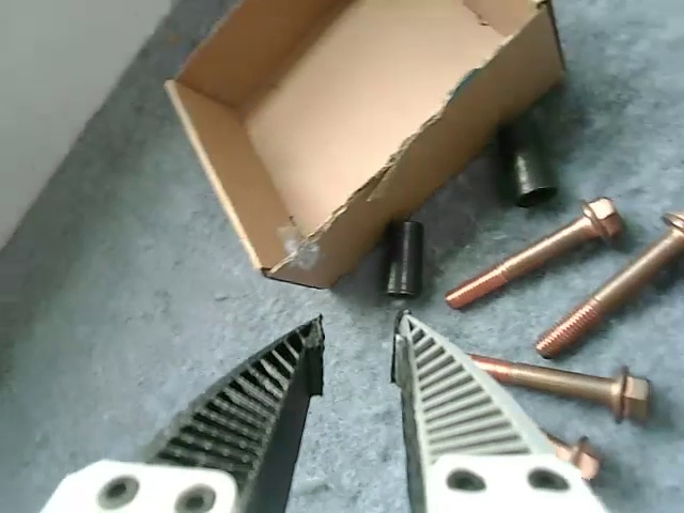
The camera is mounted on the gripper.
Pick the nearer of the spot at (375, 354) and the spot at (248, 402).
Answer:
The spot at (248, 402) sits closer.
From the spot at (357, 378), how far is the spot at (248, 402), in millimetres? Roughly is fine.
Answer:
Roughly 145 millimetres.
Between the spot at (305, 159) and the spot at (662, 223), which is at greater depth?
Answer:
Probably the spot at (305, 159).
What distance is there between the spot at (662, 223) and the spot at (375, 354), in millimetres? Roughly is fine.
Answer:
Roughly 131 millimetres in a straight line.
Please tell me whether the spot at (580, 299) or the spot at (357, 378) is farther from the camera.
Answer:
The spot at (357, 378) is further away.
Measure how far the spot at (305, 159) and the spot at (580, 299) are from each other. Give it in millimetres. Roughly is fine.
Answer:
Approximately 165 millimetres.
